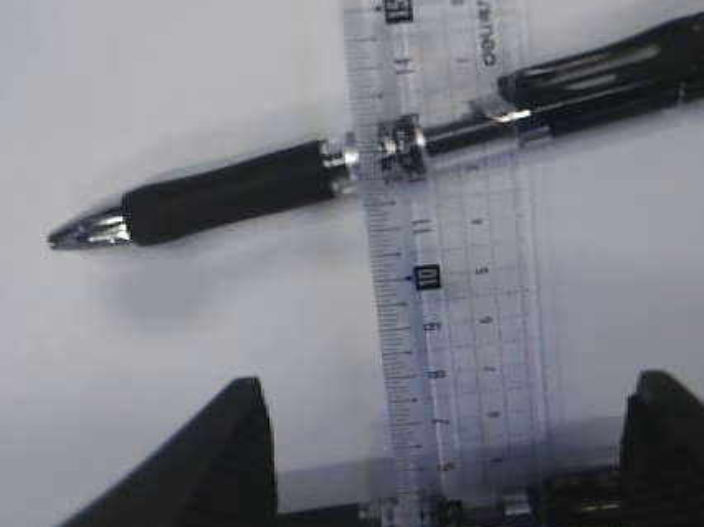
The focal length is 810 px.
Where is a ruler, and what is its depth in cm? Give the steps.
Pixel: (437, 28)
Edge pixels: (378, 316), (536, 304)
Apparent span = √((536 - 378)² + (316 - 304)²) = 158 px
Physical span ≈ 3.3 cm
Depth = focal length · physical span / apparent span = 810 · 3.3 / 158 = 16.9 cm
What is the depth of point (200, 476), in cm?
8.8
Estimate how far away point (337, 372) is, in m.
0.169
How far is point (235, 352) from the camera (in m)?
0.167
